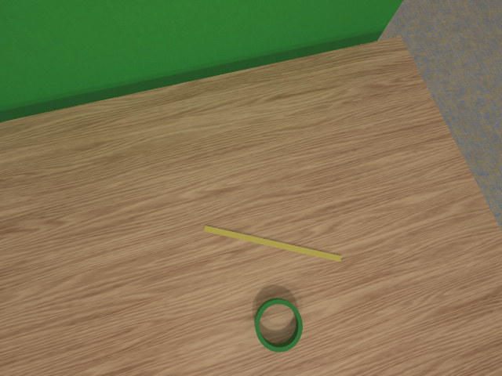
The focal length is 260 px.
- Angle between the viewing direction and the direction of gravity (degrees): 15
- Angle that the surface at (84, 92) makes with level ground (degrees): 90
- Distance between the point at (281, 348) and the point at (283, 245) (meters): 0.192
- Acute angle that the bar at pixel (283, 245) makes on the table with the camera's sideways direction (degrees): 12
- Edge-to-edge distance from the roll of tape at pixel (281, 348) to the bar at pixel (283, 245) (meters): 0.098
